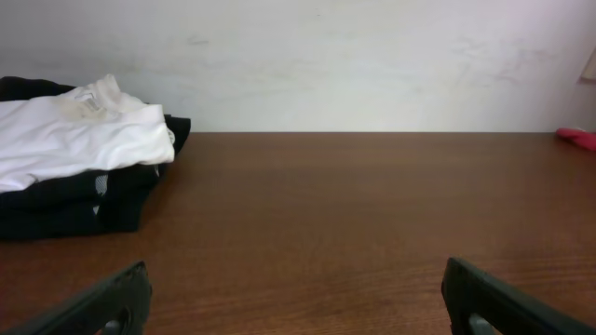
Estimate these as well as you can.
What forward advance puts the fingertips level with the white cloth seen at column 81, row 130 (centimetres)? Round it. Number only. 27
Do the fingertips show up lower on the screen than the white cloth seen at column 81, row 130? Yes.
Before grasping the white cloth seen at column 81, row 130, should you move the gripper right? No.
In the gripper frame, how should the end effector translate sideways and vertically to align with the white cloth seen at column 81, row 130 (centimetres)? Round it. left by 26 / down by 5
